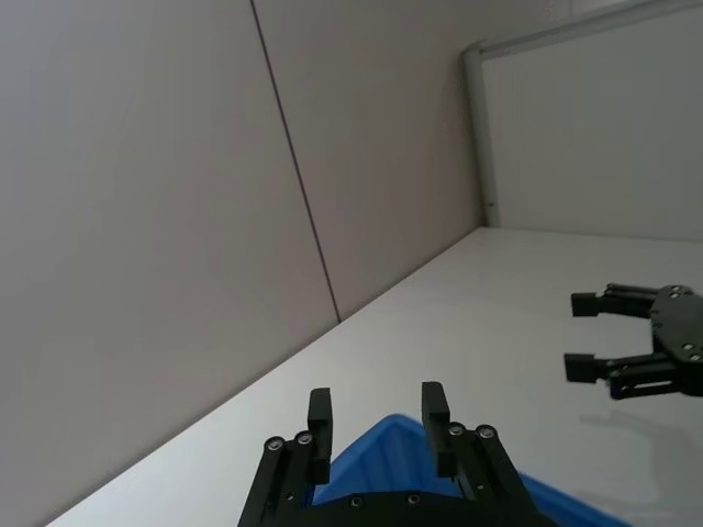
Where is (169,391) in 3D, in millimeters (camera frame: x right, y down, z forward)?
(-213, 156, 499)

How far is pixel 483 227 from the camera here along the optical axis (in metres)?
0.927

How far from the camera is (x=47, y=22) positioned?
389mm

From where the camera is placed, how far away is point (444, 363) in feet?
1.730

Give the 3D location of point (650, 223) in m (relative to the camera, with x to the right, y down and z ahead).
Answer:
(0.491, -0.055, 0.707)

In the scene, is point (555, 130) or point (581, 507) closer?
point (581, 507)

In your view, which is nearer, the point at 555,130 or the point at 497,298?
the point at 497,298

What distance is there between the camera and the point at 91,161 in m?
0.422

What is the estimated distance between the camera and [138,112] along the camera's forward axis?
44.9 cm

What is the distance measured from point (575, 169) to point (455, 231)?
0.798 ft

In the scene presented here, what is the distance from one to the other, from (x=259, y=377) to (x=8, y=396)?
27.3cm

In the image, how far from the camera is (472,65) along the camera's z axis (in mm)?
813

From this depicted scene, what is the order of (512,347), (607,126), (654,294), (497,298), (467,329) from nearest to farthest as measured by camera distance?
(654,294) → (512,347) → (467,329) → (497,298) → (607,126)

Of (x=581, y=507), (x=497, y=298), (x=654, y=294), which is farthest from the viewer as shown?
(x=497, y=298)

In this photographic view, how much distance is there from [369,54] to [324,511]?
67.0 centimetres

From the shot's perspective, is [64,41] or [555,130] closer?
[64,41]

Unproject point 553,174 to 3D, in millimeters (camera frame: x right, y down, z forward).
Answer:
(365, -152, 787)

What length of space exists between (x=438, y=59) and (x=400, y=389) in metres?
0.594

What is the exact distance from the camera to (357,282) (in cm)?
70.1

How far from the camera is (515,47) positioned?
0.747 metres

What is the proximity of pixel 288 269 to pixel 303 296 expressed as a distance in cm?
5.0

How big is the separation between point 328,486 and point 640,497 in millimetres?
237

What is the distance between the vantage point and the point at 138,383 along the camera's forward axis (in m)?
0.474
